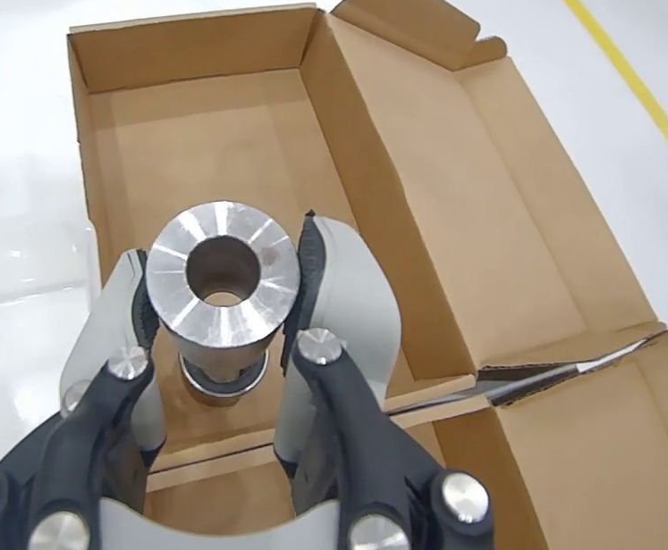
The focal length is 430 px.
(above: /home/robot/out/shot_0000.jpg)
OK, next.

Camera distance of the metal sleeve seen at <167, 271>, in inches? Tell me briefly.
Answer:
The metal sleeve seen at <167, 271> sits about 4.1 in away.
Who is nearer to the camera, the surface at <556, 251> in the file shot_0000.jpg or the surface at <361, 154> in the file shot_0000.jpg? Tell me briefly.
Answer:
The surface at <361, 154> in the file shot_0000.jpg, by the look of it.
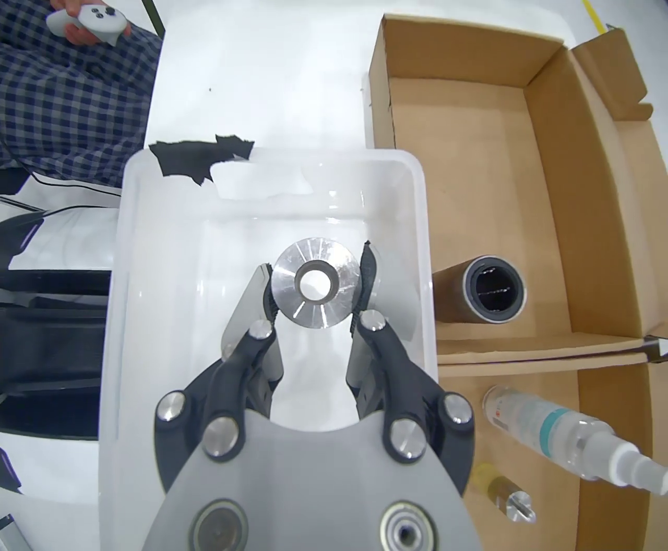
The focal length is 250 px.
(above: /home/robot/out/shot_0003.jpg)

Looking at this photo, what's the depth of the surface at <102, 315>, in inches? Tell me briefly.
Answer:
Estimated at 20.7 in.
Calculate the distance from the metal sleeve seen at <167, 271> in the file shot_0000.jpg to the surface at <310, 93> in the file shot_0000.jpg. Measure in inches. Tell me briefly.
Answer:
13.4 in or so.
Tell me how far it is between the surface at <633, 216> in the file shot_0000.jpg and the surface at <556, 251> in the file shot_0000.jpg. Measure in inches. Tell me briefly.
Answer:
Around 45.2 in.
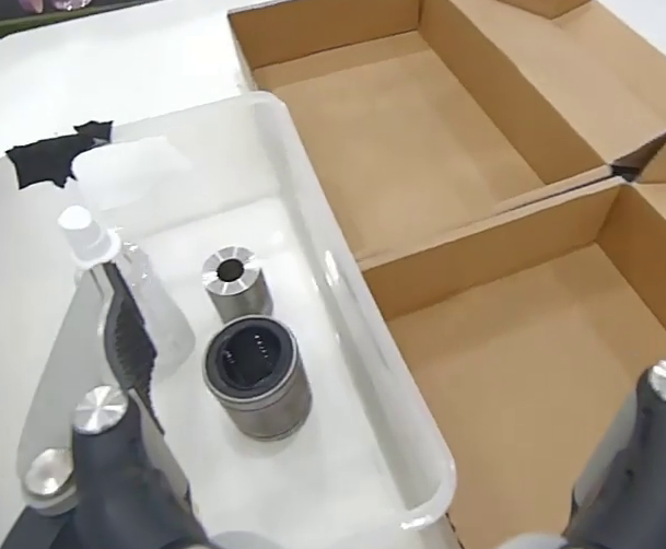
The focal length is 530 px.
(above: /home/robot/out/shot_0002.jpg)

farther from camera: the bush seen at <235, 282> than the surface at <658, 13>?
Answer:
no
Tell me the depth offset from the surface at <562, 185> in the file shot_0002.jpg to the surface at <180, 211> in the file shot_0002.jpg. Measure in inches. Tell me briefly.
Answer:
That's about 3.6 in.
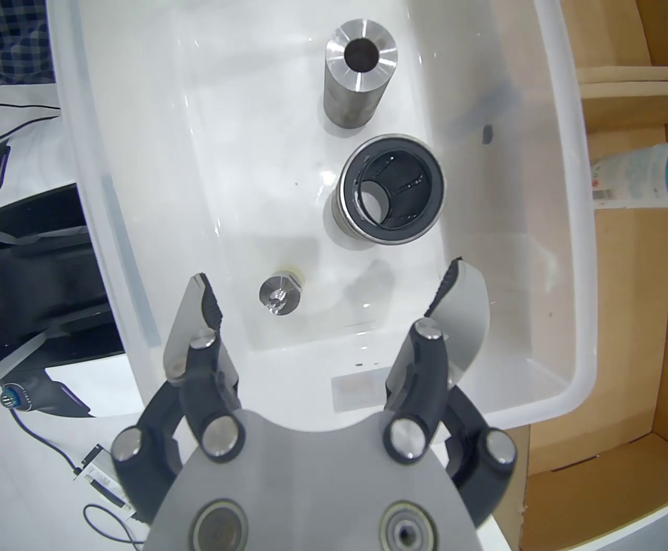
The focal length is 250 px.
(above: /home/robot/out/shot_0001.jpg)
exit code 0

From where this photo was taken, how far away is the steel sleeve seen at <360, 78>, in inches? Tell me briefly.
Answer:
It's roughly 4.9 in from the lens.
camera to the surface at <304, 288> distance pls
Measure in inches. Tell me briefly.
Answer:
Looks like 7.6 in.
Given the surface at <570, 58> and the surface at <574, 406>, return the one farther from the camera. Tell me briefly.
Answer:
The surface at <574, 406> sits farther back.
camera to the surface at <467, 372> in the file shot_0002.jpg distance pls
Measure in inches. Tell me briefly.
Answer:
The surface at <467, 372> in the file shot_0002.jpg sits about 13.8 in away.
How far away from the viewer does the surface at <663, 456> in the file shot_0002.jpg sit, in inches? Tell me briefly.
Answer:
Around 2.8 in.
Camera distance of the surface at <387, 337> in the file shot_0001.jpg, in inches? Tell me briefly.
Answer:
Approximately 8.0 in.
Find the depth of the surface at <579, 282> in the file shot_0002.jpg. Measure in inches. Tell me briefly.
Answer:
It's about 14.9 in away.
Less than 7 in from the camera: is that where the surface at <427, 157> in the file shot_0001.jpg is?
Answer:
yes
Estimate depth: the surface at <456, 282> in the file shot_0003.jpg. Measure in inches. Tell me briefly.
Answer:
The surface at <456, 282> in the file shot_0003.jpg sits about 7.4 in away.
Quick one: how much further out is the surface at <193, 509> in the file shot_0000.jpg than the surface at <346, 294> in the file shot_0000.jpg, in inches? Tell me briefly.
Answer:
Around 6.3 in, I think.
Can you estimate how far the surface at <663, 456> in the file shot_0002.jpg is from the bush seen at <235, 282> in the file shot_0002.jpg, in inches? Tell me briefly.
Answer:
Just about 11.9 in.
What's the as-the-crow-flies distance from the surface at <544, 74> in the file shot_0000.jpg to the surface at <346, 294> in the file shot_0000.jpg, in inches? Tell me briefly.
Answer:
Straight line: 66.5 in.
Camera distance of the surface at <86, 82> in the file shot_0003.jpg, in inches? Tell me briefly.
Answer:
Around 14.4 in.
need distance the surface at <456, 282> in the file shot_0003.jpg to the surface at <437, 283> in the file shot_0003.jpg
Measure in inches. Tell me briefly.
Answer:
About 1.1 in.
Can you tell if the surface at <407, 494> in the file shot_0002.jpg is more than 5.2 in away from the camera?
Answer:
yes
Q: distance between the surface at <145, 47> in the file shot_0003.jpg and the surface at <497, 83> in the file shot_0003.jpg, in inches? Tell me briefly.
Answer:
Roughly 22.4 in in a straight line.
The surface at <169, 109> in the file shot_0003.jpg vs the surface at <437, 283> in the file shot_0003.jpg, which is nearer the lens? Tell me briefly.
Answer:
Should be the surface at <437, 283> in the file shot_0003.jpg.
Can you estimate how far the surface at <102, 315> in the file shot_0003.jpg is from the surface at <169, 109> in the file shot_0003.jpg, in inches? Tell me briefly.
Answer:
19.3 in or so.
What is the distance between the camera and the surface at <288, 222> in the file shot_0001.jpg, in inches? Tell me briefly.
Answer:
The camera is 7.3 in from the surface at <288, 222> in the file shot_0001.jpg.
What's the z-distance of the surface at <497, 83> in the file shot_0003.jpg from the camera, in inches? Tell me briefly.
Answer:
The surface at <497, 83> in the file shot_0003.jpg sits about 11.5 in away.
